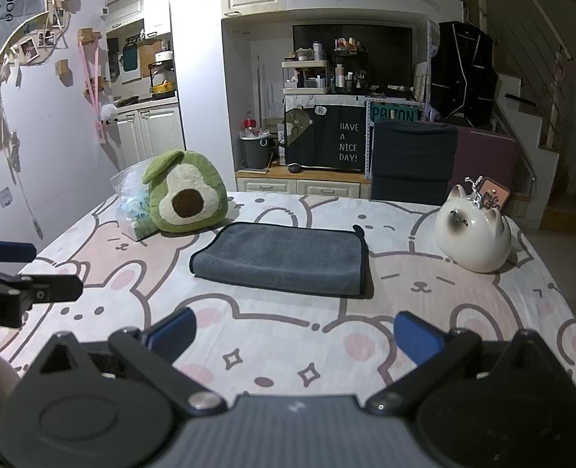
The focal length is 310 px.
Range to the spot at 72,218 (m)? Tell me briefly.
1.04 meters, roughly.
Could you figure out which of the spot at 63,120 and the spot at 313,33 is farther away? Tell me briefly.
The spot at 313,33 is the farther one.
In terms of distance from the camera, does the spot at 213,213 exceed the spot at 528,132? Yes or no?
no
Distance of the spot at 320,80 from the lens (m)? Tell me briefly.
Close to 2.04 meters.
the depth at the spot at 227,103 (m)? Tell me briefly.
About 2.16 meters from the camera.
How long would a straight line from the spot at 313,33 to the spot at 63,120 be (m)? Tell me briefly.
roughly 1.98 meters
